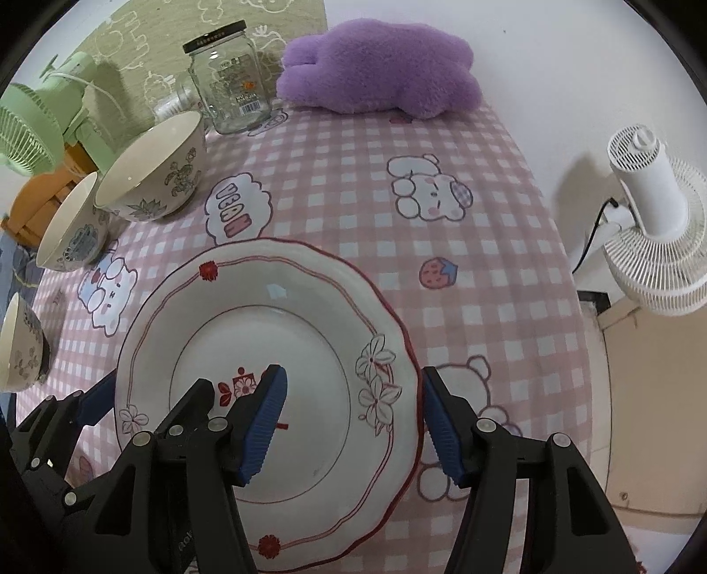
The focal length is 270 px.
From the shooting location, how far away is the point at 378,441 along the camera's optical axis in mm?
101

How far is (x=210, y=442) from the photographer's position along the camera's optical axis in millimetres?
63

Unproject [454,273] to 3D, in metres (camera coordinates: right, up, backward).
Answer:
(0.065, 0.018, -0.162)

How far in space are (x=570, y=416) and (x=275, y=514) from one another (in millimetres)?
177

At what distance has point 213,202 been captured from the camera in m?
0.212

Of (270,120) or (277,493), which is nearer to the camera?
(277,493)

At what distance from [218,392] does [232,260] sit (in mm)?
77

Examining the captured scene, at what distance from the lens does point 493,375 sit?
135mm

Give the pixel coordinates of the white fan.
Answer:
(654, 230)

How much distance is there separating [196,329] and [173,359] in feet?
0.085

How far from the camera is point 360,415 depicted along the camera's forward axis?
0.115 meters

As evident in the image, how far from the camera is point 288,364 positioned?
13.9 centimetres

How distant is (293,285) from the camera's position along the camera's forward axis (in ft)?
0.461

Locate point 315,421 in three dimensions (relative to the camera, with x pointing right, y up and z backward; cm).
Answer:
(-1.8, -5.8, -12.5)

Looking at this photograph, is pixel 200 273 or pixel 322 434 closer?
pixel 322 434

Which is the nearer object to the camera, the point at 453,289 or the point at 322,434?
the point at 322,434

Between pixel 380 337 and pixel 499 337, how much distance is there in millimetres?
79

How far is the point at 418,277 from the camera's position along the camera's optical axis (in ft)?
0.535
